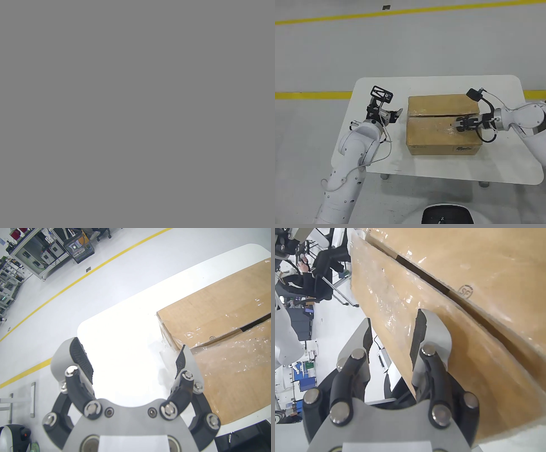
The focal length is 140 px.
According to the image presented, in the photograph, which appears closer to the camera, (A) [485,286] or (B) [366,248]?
(A) [485,286]

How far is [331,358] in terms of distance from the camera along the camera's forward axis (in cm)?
355.2

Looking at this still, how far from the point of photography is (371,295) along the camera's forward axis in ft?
0.650

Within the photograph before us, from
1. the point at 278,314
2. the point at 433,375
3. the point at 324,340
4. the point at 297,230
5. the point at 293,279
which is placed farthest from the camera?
the point at 324,340

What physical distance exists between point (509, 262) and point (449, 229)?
5.1 cm

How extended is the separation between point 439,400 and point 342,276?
2466 mm

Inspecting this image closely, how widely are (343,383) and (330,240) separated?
2.455 metres

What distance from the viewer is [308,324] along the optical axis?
177.62 inches

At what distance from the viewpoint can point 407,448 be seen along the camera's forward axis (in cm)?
5.1

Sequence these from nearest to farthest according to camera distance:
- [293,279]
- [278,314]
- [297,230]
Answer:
[297,230]
[278,314]
[293,279]

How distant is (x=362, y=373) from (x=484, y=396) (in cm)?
8.5

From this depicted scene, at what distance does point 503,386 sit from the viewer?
0.091 metres

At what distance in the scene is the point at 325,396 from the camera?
0.067m

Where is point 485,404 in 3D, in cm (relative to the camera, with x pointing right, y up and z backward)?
(5.2, -4.4, -10.2)

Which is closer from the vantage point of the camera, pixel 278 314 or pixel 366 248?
pixel 366 248

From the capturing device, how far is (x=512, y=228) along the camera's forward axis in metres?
0.067

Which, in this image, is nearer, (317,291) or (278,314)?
(278,314)

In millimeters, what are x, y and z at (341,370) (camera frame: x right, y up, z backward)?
(-40, -17, -76)

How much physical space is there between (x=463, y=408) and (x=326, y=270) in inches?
80.77

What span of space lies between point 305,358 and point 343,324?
3639 millimetres

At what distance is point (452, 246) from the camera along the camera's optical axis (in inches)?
3.59

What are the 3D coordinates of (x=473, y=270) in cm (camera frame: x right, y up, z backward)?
(4.1, 4.4, -8.4)

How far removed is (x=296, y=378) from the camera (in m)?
4.803
